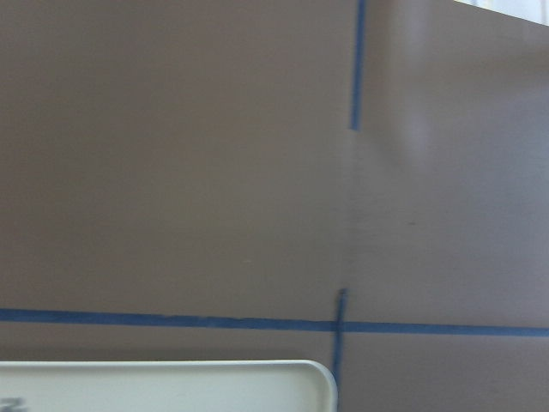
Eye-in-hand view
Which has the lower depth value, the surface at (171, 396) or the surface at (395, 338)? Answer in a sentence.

It's the surface at (171, 396).

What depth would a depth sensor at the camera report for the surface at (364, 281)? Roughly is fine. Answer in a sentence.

That's 412 millimeters.

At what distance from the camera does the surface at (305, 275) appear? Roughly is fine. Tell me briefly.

About 397 millimeters from the camera.

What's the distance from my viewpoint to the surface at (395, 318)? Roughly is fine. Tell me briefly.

Somewhere near 415 millimeters.

